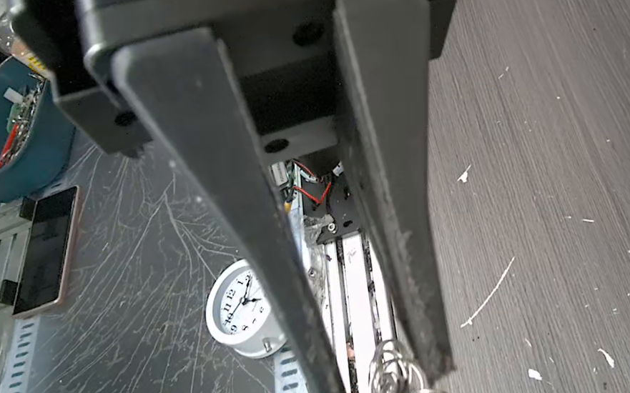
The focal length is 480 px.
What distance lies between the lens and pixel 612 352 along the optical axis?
1.196ft

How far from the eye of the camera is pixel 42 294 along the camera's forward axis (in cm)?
69.2

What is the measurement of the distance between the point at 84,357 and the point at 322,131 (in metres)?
0.576

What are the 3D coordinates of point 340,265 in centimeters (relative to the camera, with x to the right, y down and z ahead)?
(2.9, 6.7, 51.2)

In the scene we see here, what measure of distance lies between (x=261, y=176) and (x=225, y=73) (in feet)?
0.069

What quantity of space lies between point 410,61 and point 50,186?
30.92 inches

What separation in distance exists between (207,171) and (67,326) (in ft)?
2.093

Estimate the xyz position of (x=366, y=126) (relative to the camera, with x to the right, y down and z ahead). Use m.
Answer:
(0.011, -0.014, 0.103)

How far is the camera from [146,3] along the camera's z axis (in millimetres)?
104

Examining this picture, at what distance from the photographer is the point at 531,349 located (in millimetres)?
396

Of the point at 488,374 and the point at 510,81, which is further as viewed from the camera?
the point at 510,81

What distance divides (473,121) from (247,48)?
436 millimetres

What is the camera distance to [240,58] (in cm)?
11.4

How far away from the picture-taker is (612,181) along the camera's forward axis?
0.410 meters

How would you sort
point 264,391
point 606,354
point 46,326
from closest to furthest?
point 606,354, point 264,391, point 46,326

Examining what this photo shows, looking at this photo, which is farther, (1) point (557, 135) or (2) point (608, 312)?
(1) point (557, 135)

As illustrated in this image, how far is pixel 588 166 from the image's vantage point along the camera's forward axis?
0.425 meters

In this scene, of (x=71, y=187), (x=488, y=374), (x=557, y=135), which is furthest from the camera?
(x=71, y=187)

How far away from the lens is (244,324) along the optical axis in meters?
0.491

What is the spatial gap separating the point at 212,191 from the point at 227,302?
1.403 ft

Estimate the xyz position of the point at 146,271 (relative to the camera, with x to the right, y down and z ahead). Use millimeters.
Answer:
(-197, 83, 634)

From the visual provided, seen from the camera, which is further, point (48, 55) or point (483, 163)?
point (483, 163)

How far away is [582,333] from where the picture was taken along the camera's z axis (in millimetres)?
381
